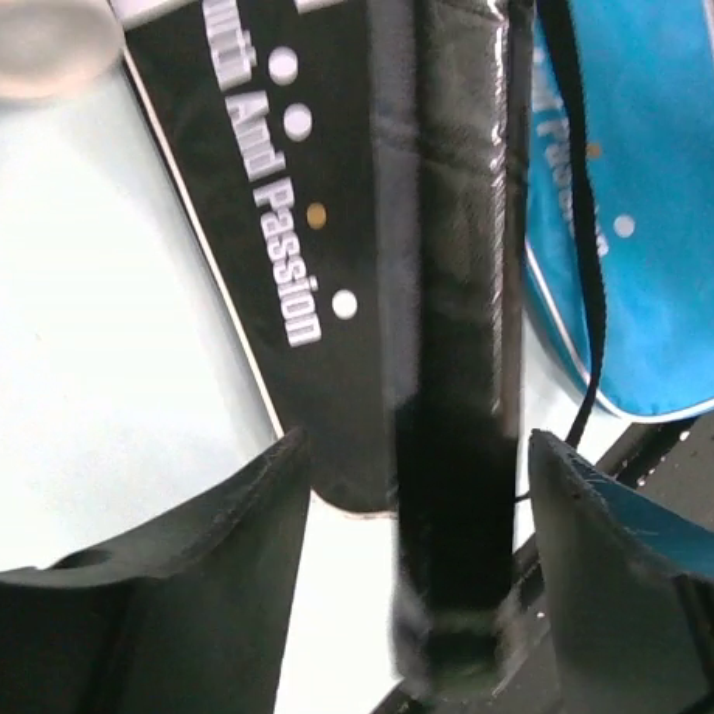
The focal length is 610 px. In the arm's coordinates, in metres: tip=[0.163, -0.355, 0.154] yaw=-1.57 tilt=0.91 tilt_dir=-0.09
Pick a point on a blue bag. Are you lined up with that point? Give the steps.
Blue bag: pixel (693, 340)
Spot straight below the gripper: (419, 449)
Offset right in the picture ≈ 0.143 m
Offset up in the picture ≈ 0.037 m
Picture right, in the arm's axes = (cos(yaw), sin(yaw)) = (cos(-1.57), sin(-1.57)) = (0.001, -1.000)
Picture up, in the arm's axes = (-sin(yaw), cos(yaw)) = (1.000, 0.001)
Move = offset right × picture right + offset up × picture up = 0.143 × (0.001, -1.000) + 0.037 × (1.000, 0.001) = (0.037, -0.143) m
Goal = tip + move = (0.163, -0.355) + (0.037, -0.143) = (0.200, -0.498) m
Distance to move = √(0.037² + (-0.143)²) = 0.148 m
Lined up (within 0.02 m)? 0.148 ≥ 0.02, so no
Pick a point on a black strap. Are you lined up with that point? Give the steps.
Black strap: pixel (589, 259)
Spot straight below the gripper: (419, 449)
Offset right in the picture ≈ 0.092 m
Offset up in the picture ≈ 0.075 m
Picture right, in the arm's axes = (cos(yaw), sin(yaw)) = (cos(-1.57), sin(-1.57)) = (0.001, -1.000)
Picture up, in the arm's axes = (-sin(yaw), cos(yaw)) = (1.000, 0.001)
Move = offset right × picture right + offset up × picture up = 0.092 × (0.001, -1.000) + 0.075 × (1.000, 0.001) = (0.075, -0.092) m
Goal = tip + move = (0.163, -0.355) + (0.075, -0.092) = (0.238, -0.447) m
Distance to move = √(0.075² + (-0.092)²) = 0.119 m
Lined up (within 0.02 m)? 0.119 ≥ 0.02, so no
